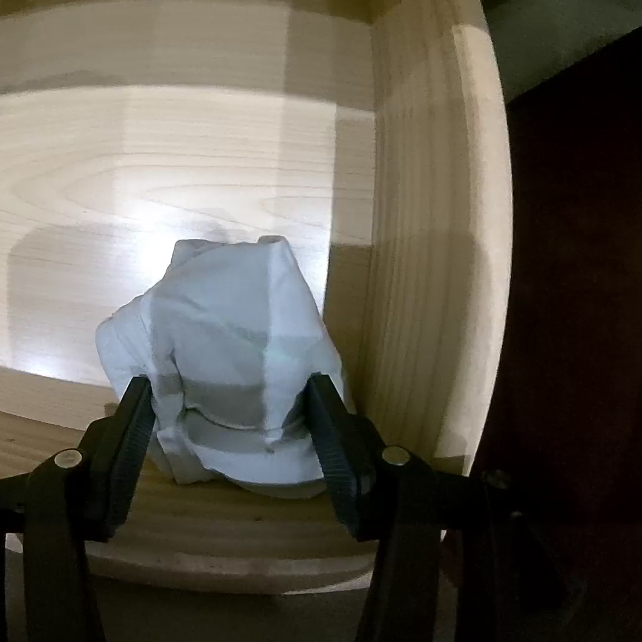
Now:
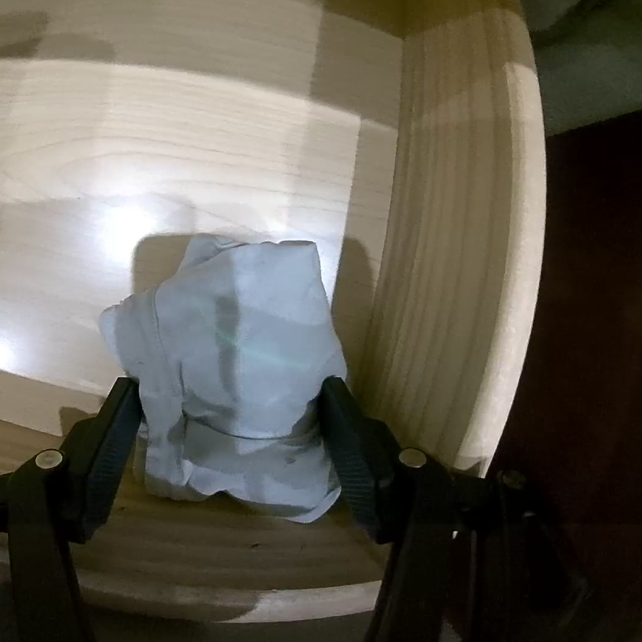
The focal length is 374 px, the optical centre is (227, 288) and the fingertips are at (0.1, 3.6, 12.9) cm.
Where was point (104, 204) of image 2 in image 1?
[108, 216]
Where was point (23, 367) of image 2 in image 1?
[57, 371]
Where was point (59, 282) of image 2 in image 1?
[76, 290]
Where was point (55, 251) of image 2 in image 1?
[68, 263]
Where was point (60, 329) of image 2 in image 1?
[84, 333]
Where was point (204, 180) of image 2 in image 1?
[193, 184]
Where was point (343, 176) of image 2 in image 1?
[325, 164]
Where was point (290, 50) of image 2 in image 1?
[264, 52]
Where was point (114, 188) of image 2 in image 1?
[114, 201]
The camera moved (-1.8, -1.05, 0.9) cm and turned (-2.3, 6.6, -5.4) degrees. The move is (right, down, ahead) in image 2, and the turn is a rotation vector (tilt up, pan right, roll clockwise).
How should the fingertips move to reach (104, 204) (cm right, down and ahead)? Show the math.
Match in image 1: (108, 216)
Lens distortion: small
With the camera's turn undone = (108, 216) rotated by (2.3, -6.6, 5.4) degrees = (66, 183)
Disparity in x = 66 - 104 = -38 px
Pixels from centre = 66 - 227 = -161 px
Depth = (focal length · move right - pixels from centre · move ahead) / disparity = (374 · (-1.8) - (-161) · 0.9) / (-38) = (-673.2 - (-144.9)) / (-38) = -528.3 / (-38) = 13.9 cm
Right of the camera ≈ -4.9 cm
Down from the camera ≈ -3.3 cm
From the fingertips = (right, down, depth) - fingertips = (-4.9, -3.3, 13.9) - (0.1, 3.6, 12.9) = (-5.0, -6.9, 1.0) cm
Would the fingertips close on that exact spot? no
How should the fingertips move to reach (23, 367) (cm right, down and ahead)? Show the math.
Match in image 1: (57, 371)
Lens distortion: too large to triangulate
Depth by eye ≈ 13.9 cm
Right of the camera ≈ -8.6 cm
Down from the camera ≈ 3.4 cm
From the fingertips = (right, down, depth) - fingertips = (-8.6, 3.4, 13.9) - (0.1, 3.6, 12.9) = (-8.7, -0.2, 1.0) cm
Would the fingertips close on that exact spot? no
